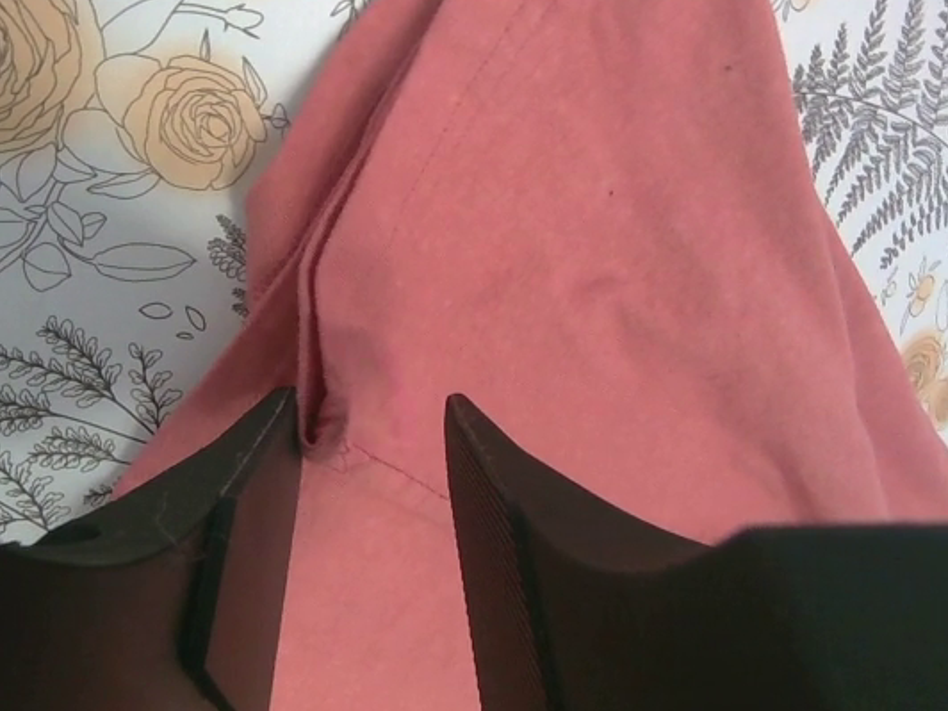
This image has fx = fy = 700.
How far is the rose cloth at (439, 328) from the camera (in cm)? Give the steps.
Physical span ≈ 19.5 cm
Endpoints: (127, 476), (804, 157)
Span in the image = √((804 - 127)² + (476 - 157)²) = 748 px
Depth = focal length · physical span / span in the image = 700 · 19.5 / 748 = 18.2 cm
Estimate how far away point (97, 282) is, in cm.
14.4
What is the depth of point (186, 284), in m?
0.152
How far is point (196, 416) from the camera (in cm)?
16.1
